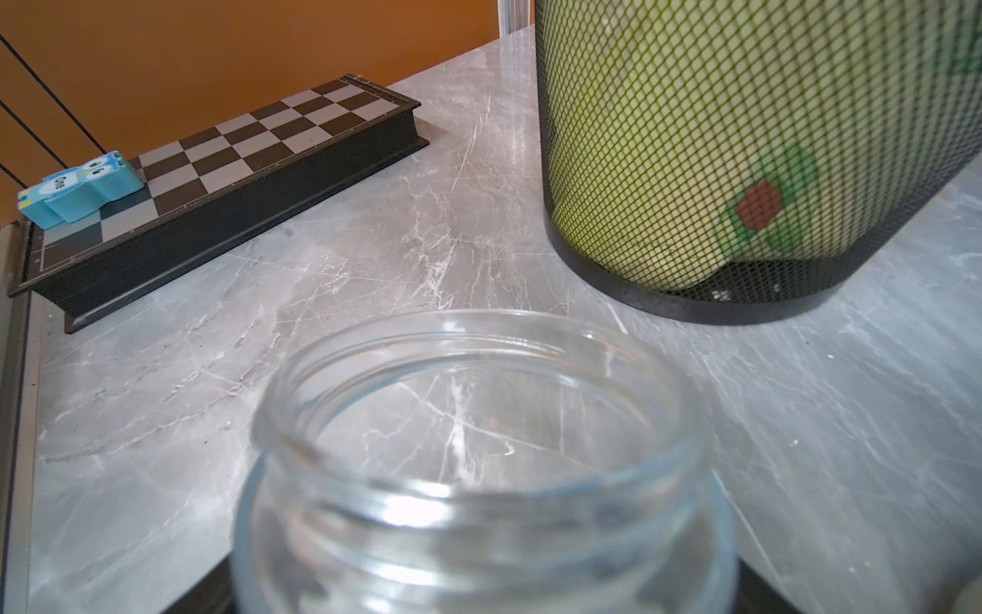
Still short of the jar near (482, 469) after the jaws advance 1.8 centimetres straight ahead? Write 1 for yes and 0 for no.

1

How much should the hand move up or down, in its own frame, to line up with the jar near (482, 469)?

4.4 centimetres down

